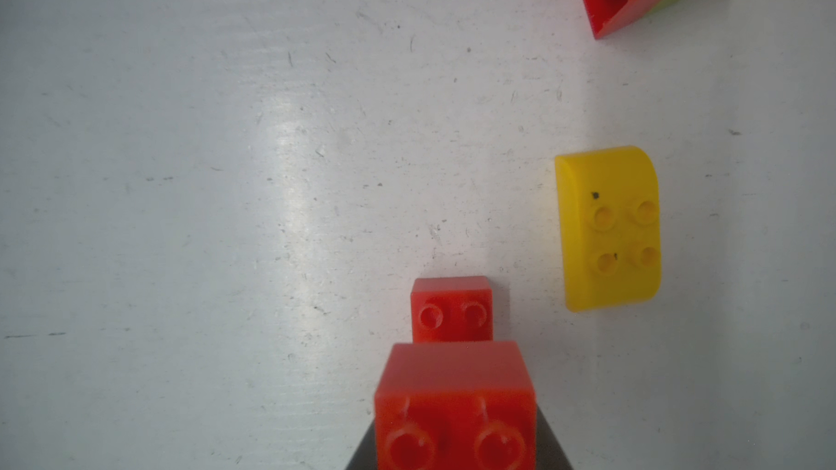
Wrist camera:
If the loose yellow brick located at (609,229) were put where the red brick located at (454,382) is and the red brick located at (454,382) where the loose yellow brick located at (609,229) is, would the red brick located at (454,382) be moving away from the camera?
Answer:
yes
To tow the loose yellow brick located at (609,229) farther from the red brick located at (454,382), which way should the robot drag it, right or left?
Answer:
right
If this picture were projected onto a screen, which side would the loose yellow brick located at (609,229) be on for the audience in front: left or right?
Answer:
right
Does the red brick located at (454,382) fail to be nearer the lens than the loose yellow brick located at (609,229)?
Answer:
no
